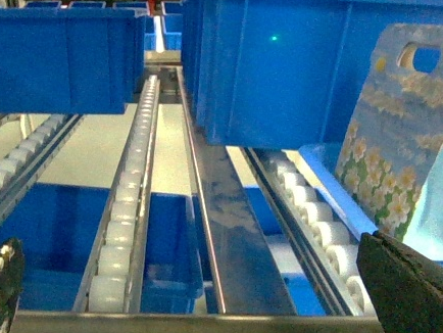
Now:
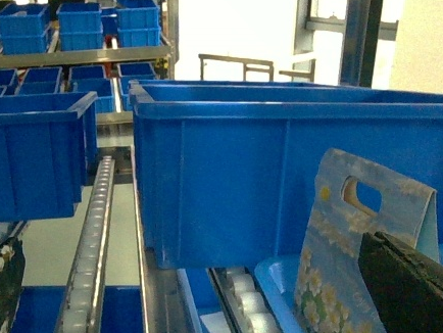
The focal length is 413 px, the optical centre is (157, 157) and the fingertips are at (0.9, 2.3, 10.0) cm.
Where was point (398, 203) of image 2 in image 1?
out of view
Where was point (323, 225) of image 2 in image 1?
[374, 96]
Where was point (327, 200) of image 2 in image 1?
[382, 71]
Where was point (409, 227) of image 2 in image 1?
out of view
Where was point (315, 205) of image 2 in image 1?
[369, 79]
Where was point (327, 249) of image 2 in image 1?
[375, 117]
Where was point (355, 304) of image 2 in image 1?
[399, 156]
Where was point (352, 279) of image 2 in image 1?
[399, 136]
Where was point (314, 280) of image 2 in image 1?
[359, 148]
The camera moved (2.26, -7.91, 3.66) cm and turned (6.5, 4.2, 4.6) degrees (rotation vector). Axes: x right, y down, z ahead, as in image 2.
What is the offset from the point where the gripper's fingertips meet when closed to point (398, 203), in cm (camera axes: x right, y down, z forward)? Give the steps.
Same point in image 1: out of view, so can't triangulate
Depth ≈ 24.1 cm
Right of the camera = (x - centre x) × depth / focal length = (398 - 157) × 24.1 / 413 = 14.1 cm
Down from the camera = (y - centre y) × depth / focal length = (203 - 157) × 24.1 / 413 = 2.7 cm
From the fingertips = (right, down, depth) - fingertips = (14.1, 2.7, 24.1) - (0.9, 2.3, 10.0) = (13.2, 0.4, 14.1) cm
Between the fingers? no
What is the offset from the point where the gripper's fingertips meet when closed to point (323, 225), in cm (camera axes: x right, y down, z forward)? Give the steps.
Same point in image 1: (374, 96)
Lens distortion: small
Without the rotation = (374, 96) rotated by (-6.5, -4.2, -4.6) degrees = (331, 129)
Shift in y = 129 - 225 = -96 px
Pixels from centre = 129 - 157 = -28 px
Depth = (focal length × move down - pixels from centre × move ahead) / shift = (413 × (-7.91) - (-28) × 3.66) / (-96) = (-3266.83 - (-102.48)) / (-96) = -3164.35 / (-96) = 33.0 cm
Right of the camera = (x - centre x) × depth / focal length = (323 - 157) × 33.0 / 413 = 13.3 cm
Down from the camera = (y - centre y) × depth / focal length = (225 - 157) × 33.0 / 413 = 5.4 cm
From the fingertips = (right, down, depth) - fingertips = (13.3, 5.4, 33.0) - (0.9, 2.3, 10.0) = (12.4, 3.1, 23.0) cm
Between the fingers? no
